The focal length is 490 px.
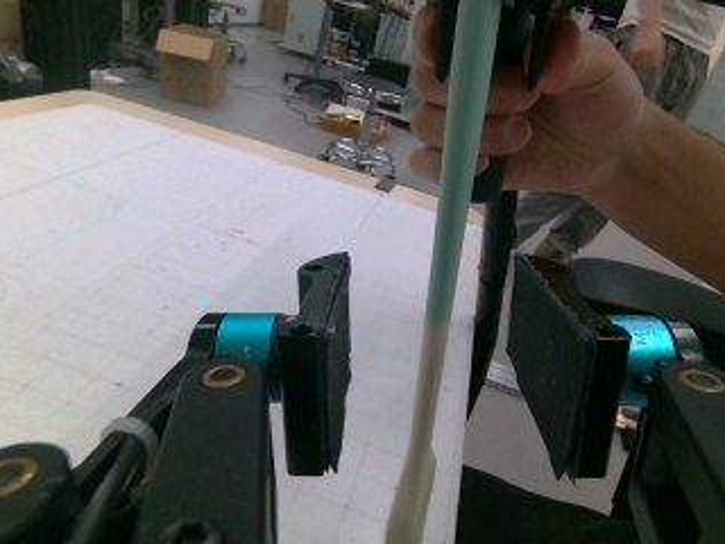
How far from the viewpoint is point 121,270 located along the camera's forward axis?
340mm

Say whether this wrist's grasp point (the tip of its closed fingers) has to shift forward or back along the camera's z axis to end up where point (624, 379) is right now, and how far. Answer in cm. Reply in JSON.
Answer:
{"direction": "back", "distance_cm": 3.8}

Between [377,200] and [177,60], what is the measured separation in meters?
2.654

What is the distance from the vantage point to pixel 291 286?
36.9 cm

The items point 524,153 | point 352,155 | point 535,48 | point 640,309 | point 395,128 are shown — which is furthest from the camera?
point 395,128

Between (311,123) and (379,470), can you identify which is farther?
(311,123)

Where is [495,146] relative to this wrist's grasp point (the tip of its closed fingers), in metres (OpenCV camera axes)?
(0.039, -0.057, 0.081)

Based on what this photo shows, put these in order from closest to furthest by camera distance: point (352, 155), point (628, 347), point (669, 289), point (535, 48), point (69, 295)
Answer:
1. point (628, 347)
2. point (535, 48)
3. point (69, 295)
4. point (669, 289)
5. point (352, 155)

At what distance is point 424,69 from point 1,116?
0.521m

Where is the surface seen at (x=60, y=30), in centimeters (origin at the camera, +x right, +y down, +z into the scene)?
(-74.8, -59.8, 124.2)

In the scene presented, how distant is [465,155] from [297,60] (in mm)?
4625

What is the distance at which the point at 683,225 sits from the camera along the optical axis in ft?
0.840

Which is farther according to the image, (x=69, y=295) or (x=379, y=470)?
(x=69, y=295)

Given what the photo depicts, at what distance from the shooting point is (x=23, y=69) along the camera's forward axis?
85.88 inches

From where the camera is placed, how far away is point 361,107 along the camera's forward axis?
3.112 m

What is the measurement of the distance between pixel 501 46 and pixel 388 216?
1.124 ft

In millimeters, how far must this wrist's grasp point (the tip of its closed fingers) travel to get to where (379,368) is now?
207

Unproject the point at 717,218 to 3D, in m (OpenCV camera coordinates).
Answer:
(0.188, -0.028, 0.250)

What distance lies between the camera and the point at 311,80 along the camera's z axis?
3.720m

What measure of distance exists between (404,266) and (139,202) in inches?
9.23

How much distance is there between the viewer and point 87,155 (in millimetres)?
486

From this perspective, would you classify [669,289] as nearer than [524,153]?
No

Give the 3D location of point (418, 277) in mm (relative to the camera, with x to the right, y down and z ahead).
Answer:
(48, 5, 423)

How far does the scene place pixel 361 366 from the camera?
0.311 meters

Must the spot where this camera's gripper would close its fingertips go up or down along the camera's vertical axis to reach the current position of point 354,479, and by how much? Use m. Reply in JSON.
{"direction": "down", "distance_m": 0.094}

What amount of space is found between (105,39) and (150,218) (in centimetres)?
336.5

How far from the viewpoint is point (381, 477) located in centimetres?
24.4
